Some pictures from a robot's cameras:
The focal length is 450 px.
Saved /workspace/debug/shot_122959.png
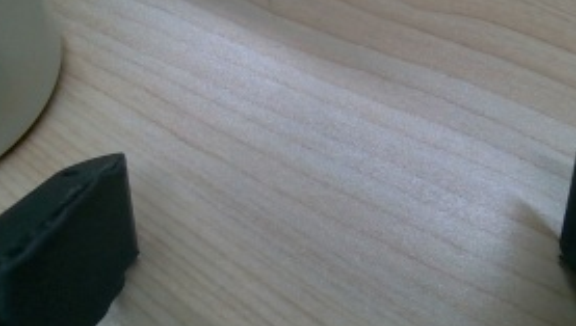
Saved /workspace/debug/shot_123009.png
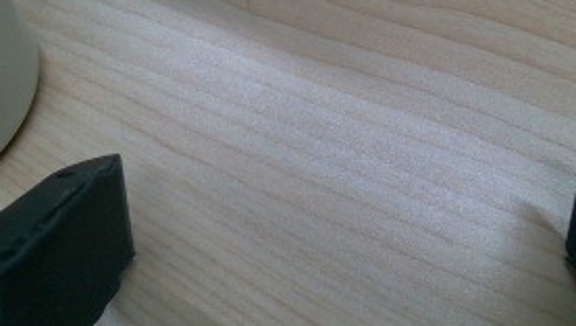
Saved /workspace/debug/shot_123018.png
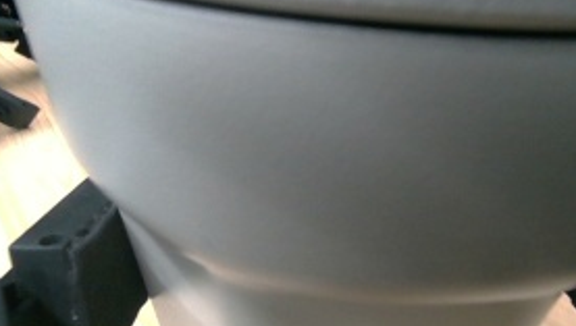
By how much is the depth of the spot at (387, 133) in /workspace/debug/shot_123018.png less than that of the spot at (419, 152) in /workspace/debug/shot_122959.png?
66 millimetres
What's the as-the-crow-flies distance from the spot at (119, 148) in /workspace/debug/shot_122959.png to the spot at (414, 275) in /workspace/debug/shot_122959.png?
74 millimetres
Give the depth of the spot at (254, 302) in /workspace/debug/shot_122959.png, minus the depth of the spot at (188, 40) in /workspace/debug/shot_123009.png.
-26 millimetres
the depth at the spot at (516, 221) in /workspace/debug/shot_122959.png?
99 millimetres
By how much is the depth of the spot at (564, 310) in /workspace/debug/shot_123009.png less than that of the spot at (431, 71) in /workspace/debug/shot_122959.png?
24 millimetres
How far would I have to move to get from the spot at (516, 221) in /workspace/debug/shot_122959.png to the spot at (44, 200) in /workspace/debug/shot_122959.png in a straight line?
92 millimetres
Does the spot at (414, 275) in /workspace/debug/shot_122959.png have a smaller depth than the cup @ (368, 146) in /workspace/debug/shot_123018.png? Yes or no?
No
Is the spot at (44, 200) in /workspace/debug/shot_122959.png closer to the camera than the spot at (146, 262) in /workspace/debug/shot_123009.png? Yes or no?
Yes
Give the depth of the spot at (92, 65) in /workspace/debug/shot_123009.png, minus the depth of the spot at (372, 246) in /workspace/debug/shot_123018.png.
71 millimetres
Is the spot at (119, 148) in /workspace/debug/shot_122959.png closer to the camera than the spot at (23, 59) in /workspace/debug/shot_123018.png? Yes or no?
Yes
